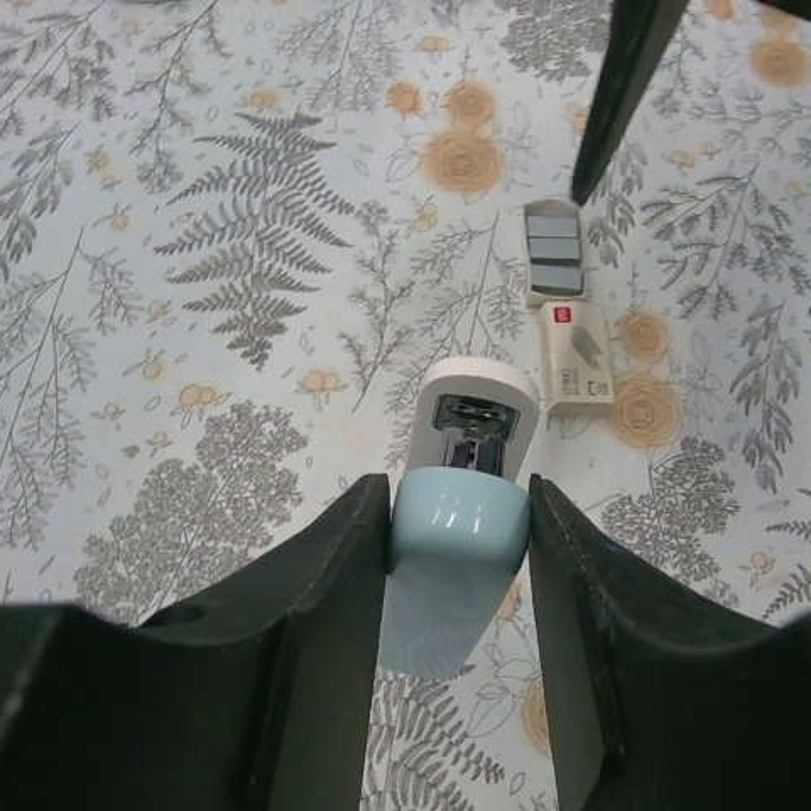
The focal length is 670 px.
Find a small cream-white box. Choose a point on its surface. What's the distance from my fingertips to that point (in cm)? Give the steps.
Where the fingertips would meet: at (458, 492), depth: about 14.9 cm
Small cream-white box: at (573, 325), depth: about 32.7 cm
Forward = object depth - fingertip depth = 32.7 - 14.9 = 17.8 cm
Right of the fingertips: about 5.5 cm
Down from the fingertips: about -6.1 cm
Straight-line distance = sqrt(forward^2 + right^2 + down^2) = sqrt(17.8^2 + 5.5^2 + (-6.1)^2) = 19.6 cm
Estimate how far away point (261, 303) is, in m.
0.338
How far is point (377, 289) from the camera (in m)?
0.345
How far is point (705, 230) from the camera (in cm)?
37.2
